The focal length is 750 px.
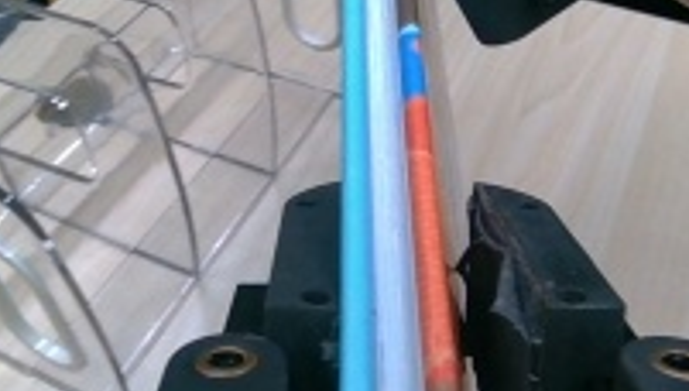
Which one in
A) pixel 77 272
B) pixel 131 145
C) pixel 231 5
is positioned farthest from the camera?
pixel 131 145

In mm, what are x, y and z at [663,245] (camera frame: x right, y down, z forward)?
(168, 26, 391)

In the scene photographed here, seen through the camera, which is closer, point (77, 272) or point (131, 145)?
point (77, 272)

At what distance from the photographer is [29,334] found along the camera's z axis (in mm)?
307

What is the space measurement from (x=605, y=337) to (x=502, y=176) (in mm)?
357

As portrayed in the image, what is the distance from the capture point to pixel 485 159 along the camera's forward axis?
1.428 feet

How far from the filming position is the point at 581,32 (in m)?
0.517

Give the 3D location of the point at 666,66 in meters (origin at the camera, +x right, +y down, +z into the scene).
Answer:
(0.212, -0.084, 0.489)

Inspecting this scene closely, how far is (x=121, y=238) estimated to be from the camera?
0.398m

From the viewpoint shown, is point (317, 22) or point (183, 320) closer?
point (183, 320)

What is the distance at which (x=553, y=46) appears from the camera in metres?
0.506

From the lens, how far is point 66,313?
0.263 meters

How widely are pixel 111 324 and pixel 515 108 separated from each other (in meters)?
0.270

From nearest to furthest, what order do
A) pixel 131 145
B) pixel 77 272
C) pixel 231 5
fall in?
1. pixel 231 5
2. pixel 77 272
3. pixel 131 145

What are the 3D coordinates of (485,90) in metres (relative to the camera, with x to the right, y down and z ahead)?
(0.090, -0.066, 0.476)

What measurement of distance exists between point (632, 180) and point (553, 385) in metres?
0.375

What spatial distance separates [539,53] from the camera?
50.2 centimetres

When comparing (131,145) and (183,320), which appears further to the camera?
(131,145)

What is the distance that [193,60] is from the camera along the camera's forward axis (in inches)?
19.54

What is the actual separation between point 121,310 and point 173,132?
0.420 ft

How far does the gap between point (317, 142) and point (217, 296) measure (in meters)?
0.119

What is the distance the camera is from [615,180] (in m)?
0.423

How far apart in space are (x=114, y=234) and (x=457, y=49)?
0.836 feet
